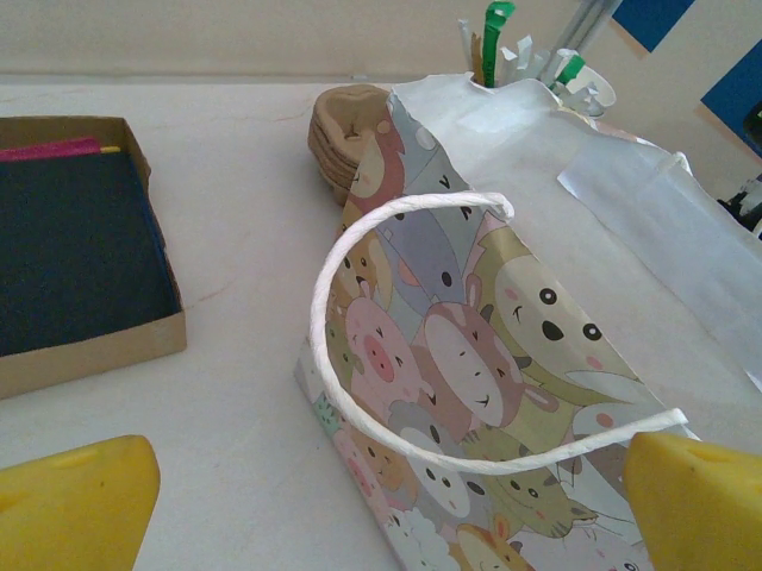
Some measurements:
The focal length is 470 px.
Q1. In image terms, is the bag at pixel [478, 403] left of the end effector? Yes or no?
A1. no

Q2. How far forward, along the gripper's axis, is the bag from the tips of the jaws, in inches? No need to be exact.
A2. 3 in

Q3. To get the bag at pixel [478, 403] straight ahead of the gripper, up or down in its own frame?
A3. down

